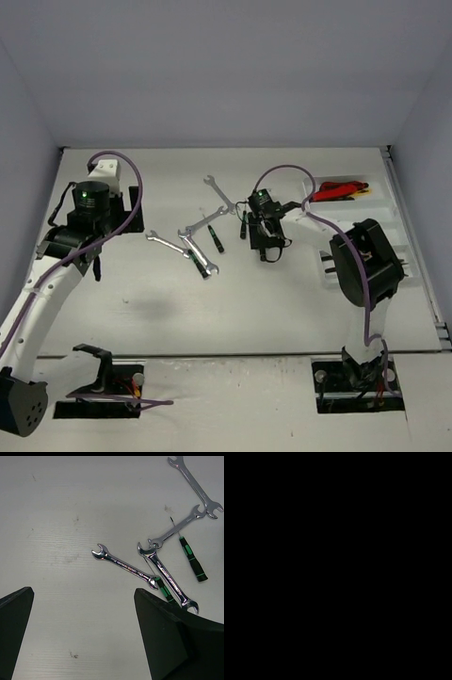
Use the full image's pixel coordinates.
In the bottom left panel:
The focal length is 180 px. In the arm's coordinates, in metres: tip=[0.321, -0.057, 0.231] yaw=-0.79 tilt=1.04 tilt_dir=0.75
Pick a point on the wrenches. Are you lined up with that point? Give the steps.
Wrenches: at (127, 568)
Where the gripper would land if lowered straight down: (83, 595)
Offset right in the picture ≈ 0.087 m
Offset up in the picture ≈ 0.054 m
Picture right, in the arm's axes = (cos(yaw), sin(yaw)) = (cos(-0.79), sin(-0.79)) = (0.704, -0.710)
Picture up, in the arm's axes = (-sin(yaw), cos(yaw)) = (0.710, 0.704)
Move = offset right * picture right + offset up * picture up = 0.087 * (0.704, -0.710) + 0.054 * (0.710, 0.704) = (0.100, -0.024) m
Goal = tip + move = (0.321, -0.057) + (0.100, -0.024) = (0.421, -0.081) m
Distance to move = sqrt(0.100^2 + (-0.024)^2) = 0.103 m
Lined up (within 0.02 m)? 0.103 >= 0.02, so no
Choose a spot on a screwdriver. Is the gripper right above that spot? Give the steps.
Screwdriver: at (164, 589)
Where the gripper would land if lowered straight down: (83, 595)
Offset right in the picture ≈ 0.158 m
Offset up in the picture ≈ 0.012 m
Picture right, in the arm's axes = (cos(yaw), sin(yaw)) = (cos(-0.79), sin(-0.79)) = (0.704, -0.710)
Picture up, in the arm's axes = (-sin(yaw), cos(yaw)) = (0.710, 0.704)
Move = offset right * picture right + offset up * picture up = 0.158 * (0.704, -0.710) + 0.012 * (0.710, 0.704) = (0.120, -0.104) m
Goal = tip + move = (0.321, -0.057) + (0.120, -0.104) = (0.441, -0.161) m
Distance to move = sqrt(0.120^2 + (-0.104)^2) = 0.159 m
Lined up (within 0.02 m)? 0.159 >= 0.02, so no
